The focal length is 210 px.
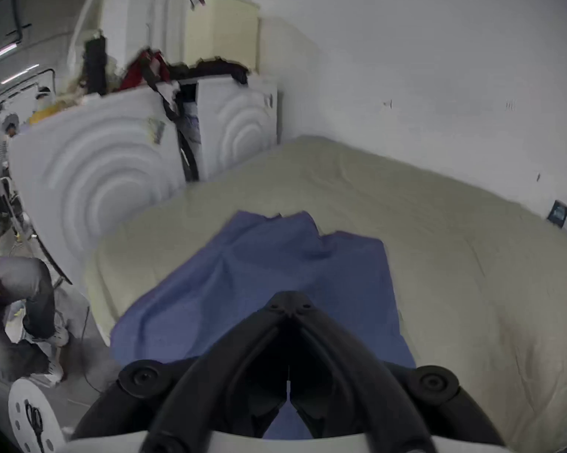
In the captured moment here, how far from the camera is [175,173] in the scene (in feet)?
2.190

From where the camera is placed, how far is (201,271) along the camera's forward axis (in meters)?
0.362

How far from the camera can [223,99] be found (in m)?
0.712

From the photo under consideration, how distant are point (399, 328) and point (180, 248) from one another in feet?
1.431

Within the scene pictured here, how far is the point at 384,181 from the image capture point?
0.675 meters

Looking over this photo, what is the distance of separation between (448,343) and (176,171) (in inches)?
34.17

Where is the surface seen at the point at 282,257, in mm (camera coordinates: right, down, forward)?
(-1, 58, 397)

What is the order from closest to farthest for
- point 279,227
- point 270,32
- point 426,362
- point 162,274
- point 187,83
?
point 426,362, point 162,274, point 279,227, point 187,83, point 270,32

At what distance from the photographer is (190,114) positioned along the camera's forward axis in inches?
25.79

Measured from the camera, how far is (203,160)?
76.5cm

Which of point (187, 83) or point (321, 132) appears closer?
point (187, 83)

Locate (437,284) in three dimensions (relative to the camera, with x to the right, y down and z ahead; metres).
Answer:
(0.300, 0.123, 0.334)

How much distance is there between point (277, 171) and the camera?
0.701 metres

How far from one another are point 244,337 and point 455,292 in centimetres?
43.5

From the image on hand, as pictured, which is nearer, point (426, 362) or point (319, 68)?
point (426, 362)

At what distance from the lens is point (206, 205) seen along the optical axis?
541 mm

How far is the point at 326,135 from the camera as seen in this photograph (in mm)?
1119

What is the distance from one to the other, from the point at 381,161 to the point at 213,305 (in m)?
0.883

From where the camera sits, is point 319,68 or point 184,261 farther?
point 319,68

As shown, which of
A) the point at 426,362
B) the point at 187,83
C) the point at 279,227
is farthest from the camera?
the point at 187,83

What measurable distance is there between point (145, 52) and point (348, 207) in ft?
2.496

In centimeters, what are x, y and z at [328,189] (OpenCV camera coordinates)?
(13.4, -11.1, 61.0)

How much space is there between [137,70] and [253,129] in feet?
2.029
